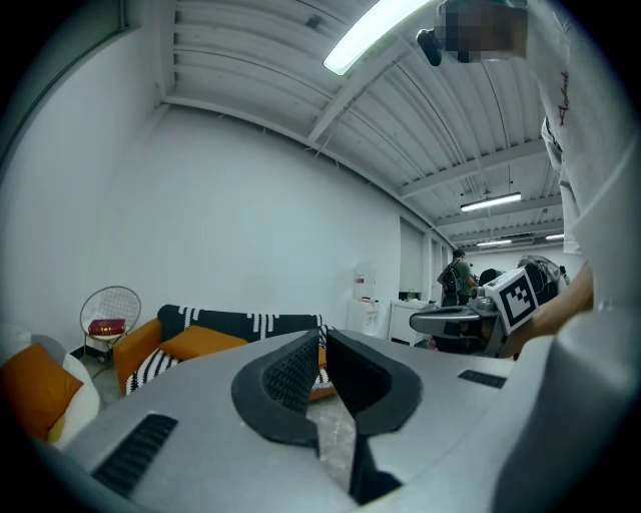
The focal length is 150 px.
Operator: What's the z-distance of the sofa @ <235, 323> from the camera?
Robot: 117cm
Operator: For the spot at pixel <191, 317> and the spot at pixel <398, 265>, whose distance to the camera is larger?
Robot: the spot at pixel <398, 265>
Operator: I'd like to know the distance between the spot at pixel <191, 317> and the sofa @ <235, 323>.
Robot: 39cm
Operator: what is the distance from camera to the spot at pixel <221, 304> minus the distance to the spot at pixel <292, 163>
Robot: -51cm
